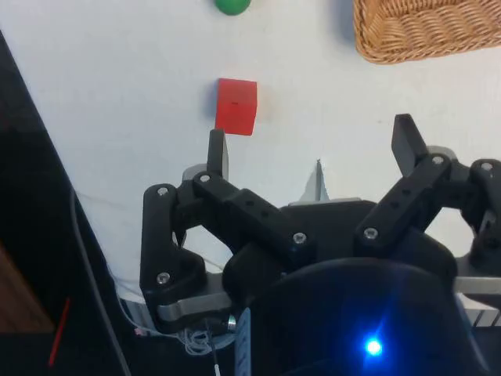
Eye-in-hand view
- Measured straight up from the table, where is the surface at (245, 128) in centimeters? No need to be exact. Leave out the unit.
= 5
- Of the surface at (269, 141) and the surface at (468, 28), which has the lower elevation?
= surface at (269, 141)
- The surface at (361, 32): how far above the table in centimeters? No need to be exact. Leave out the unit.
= 6
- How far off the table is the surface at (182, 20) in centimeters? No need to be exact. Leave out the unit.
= 0
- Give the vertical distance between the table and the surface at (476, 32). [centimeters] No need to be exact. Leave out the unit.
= 5
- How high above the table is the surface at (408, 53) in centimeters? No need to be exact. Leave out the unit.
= 7
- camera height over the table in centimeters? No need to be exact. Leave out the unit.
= 53
